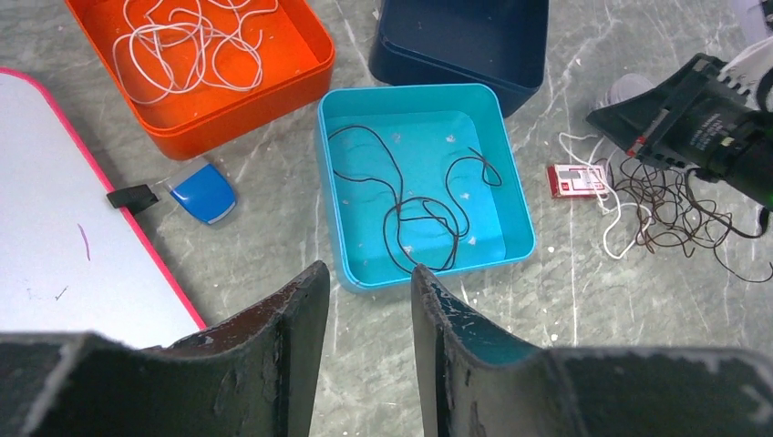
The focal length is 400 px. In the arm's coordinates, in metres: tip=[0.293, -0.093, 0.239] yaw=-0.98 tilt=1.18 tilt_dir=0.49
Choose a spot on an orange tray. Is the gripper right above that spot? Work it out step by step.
Orange tray: at (202, 117)
Going straight down, the gripper lands at: (317, 306)
Gap right in the picture ≈ -0.108 m
Gap up in the picture ≈ 0.146 m
Picture right, in the arm's axes = (cos(yaw), sin(yaw)) = (cos(-0.98), sin(-0.98)) = (0.557, -0.830)
Picture up, in the arm's axes = (-sin(yaw), cos(yaw)) = (0.830, 0.557)
Move = gap right * picture right + gap up * picture up = -0.108 * (0.557, -0.830) + 0.146 * (0.830, 0.557) = (0.061, 0.171) m
New position = tip + move = (0.293, -0.093) + (0.061, 0.171) = (0.354, 0.078) m
Distance to move = sqrt(0.061^2 + 0.171^2) = 0.182 m
Lined up (within 0.02 m)? 0.182 >= 0.02, so no
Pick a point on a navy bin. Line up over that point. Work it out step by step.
Navy bin: at (447, 41)
Going straight down, the gripper lands at: (317, 306)
Gap right in the picture ≈ 0.136 m
Gap up in the picture ≈ 0.317 m
Picture right, in the arm's axes = (cos(yaw), sin(yaw)) = (cos(-0.98), sin(-0.98)) = (0.557, -0.830)
Picture up, in the arm's axes = (-sin(yaw), cos(yaw)) = (0.830, 0.557)
Move = gap right * picture right + gap up * picture up = 0.136 * (0.557, -0.830) + 0.317 * (0.830, 0.557) = (0.339, 0.064) m
New position = tip + move = (0.293, -0.093) + (0.339, 0.064) = (0.632, -0.029) m
Distance to move = sqrt(0.339^2 + 0.064^2) = 0.345 m
Lined up to begin with (within 0.02 m)? 0.345 >= 0.02, so no
